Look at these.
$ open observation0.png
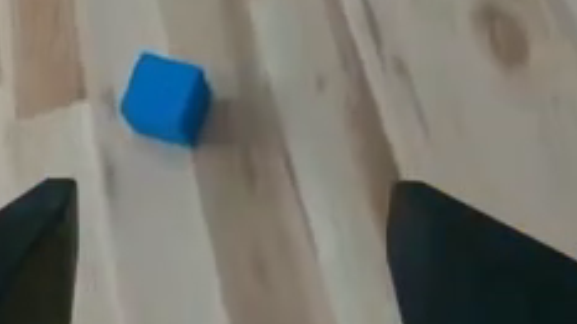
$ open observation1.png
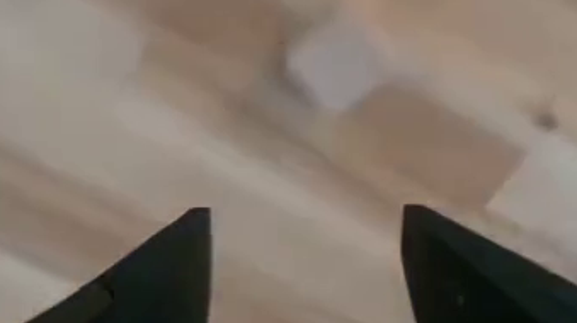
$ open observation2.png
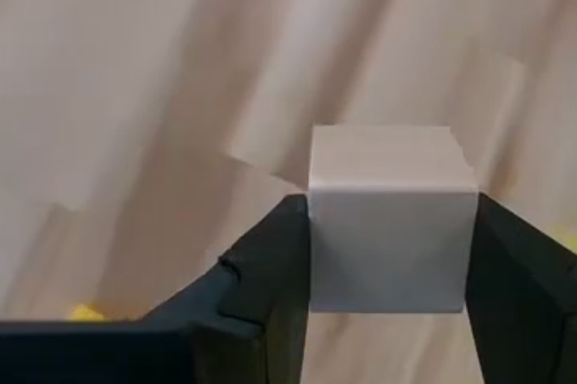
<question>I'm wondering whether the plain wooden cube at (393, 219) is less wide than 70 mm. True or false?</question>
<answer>True.</answer>
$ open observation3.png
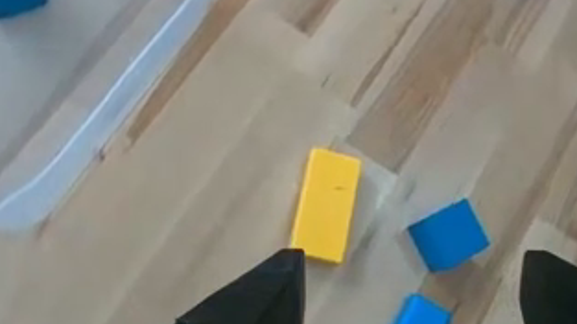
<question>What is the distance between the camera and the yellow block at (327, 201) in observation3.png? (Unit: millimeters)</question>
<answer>331 mm.</answer>
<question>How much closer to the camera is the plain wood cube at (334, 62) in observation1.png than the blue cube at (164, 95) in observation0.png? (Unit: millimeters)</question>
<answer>130 mm.</answer>
